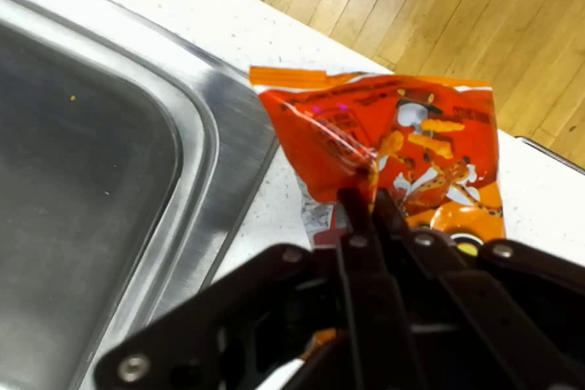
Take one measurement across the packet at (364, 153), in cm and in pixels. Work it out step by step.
True size ≈ 7.8 cm
Endpoints: (284, 149), (498, 161)
Size in pixels = √((498 - 284)² + (161 - 149)²) = 214 px
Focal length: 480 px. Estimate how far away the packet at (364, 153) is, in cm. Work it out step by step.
Depth = focal length · true size / size in pixels = 480 · 7.8 / 214 = 17.5 cm
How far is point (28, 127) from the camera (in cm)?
42.5
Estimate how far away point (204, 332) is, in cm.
9.4
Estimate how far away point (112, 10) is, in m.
0.28
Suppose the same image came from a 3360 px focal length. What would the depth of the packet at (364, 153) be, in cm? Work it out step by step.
Depth = focal length · true size / size in pixels = 3360 · 7.8 / 214 = 122.5 cm
